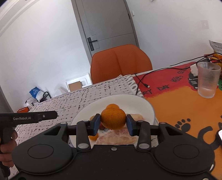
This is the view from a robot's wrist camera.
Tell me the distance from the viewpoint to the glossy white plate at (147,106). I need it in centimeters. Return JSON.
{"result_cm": 23.5}

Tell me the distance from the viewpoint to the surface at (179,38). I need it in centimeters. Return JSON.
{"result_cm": 62.5}

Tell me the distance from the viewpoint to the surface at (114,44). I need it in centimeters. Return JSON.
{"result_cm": 157.9}

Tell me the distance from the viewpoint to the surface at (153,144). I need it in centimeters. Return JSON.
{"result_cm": 17.0}

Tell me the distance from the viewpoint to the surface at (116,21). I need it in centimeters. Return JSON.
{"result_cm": 141.6}

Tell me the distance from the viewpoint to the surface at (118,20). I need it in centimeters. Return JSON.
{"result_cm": 140.9}

